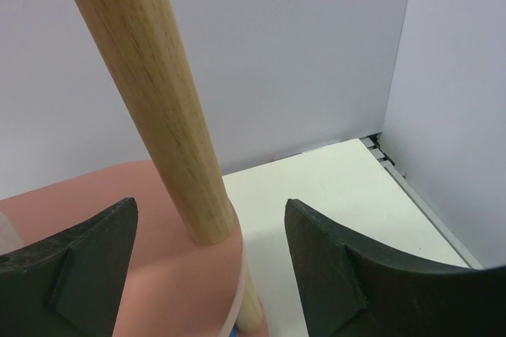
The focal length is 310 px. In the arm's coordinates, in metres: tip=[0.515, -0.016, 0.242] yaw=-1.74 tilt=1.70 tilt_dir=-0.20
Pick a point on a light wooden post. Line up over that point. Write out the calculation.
Light wooden post: pixel (133, 27)
Going straight down, the gripper lands at: (226, 250)
Gap right in the image ~ -0.007 m
Gap up in the image ~ 0.005 m
Image right, in the arm's axes = (cos(yaw), sin(yaw)) = (cos(-1.74), sin(-1.74)) = (-0.168, -0.986)
Image up, in the arm's axes = (-sin(yaw), cos(yaw)) = (0.986, -0.168)
Move = gap right * image right + gap up * image up = -0.007 * (-0.168, -0.986) + 0.005 * (0.986, -0.168) = (0.006, 0.006) m
New position = tip + move = (0.515, -0.016) + (0.006, 0.006) = (0.521, -0.010) m
Length of the move = sqrt(0.006**2 + 0.006**2) = 0.008 m
Already lined up (within 0.02 m)? 0.008 < 0.02, so yes
